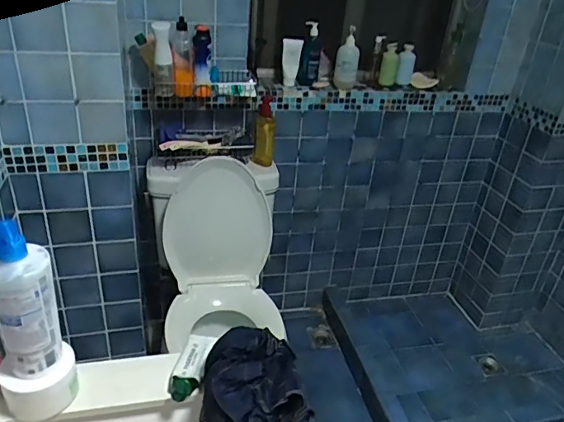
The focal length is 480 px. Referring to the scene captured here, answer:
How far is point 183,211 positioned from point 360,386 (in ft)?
2.962

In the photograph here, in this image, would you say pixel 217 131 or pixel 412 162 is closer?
pixel 217 131

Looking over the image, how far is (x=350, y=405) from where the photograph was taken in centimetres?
165.2

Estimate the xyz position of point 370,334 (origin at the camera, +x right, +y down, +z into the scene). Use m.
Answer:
(0.351, 0.488, 1.891)

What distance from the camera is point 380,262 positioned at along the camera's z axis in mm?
2065

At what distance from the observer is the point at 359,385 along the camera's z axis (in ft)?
5.688

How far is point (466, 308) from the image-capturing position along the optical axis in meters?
2.089

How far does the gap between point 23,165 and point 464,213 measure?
5.243ft

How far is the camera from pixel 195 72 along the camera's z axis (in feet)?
4.491

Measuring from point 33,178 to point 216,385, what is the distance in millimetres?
750

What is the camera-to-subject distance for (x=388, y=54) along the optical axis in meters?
1.661

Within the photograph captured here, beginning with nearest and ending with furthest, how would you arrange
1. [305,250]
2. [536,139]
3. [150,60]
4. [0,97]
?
1. [0,97]
2. [150,60]
3. [536,139]
4. [305,250]

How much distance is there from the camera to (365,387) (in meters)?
1.692

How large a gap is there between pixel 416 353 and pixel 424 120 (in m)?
0.898

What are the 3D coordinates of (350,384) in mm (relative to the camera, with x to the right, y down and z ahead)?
(250, 637, 1752)

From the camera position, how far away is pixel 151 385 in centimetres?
67.5

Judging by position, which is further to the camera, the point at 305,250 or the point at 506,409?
the point at 305,250

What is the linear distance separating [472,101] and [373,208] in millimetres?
536

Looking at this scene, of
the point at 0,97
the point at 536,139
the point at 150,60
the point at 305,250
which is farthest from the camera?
the point at 305,250

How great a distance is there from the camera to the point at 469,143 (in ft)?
5.968

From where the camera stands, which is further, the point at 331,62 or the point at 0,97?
the point at 331,62

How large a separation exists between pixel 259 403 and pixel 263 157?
1.081 meters

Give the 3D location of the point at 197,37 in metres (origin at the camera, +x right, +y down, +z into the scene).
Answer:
(-0.234, -0.480, 1.321)
